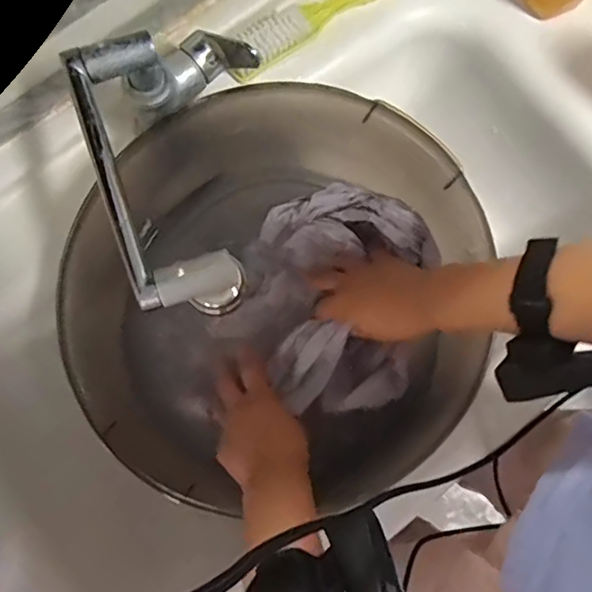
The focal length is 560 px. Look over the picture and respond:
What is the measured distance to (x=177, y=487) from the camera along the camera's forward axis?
495 mm

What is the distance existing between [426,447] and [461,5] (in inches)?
17.55

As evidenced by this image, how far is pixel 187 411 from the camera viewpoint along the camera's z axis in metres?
0.538

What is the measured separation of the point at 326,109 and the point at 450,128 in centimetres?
20.7

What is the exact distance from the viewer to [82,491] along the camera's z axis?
0.600 m

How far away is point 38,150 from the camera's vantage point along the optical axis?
531mm

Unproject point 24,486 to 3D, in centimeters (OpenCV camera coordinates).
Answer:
(-27.1, 19.0, 55.4)

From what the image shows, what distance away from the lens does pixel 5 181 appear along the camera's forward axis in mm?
526

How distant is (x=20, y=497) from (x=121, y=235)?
325 mm

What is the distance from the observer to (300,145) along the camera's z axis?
531 mm

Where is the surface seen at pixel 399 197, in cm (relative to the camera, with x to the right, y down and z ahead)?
(10.4, -9.9, 55.7)

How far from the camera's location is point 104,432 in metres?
0.492

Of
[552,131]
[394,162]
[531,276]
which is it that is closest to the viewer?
[531,276]

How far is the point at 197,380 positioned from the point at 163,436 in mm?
70

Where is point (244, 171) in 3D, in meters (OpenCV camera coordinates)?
(-0.053, -0.128, 0.569)

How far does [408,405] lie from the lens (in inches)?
20.82

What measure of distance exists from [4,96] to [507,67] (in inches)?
19.07

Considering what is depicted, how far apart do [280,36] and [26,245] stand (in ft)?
1.058

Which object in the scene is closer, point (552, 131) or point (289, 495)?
point (289, 495)

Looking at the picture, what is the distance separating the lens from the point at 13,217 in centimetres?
53.8

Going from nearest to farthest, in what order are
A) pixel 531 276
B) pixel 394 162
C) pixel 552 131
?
1. pixel 531 276
2. pixel 394 162
3. pixel 552 131

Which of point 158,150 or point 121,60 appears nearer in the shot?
point 121,60

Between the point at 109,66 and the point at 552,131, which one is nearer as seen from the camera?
the point at 109,66
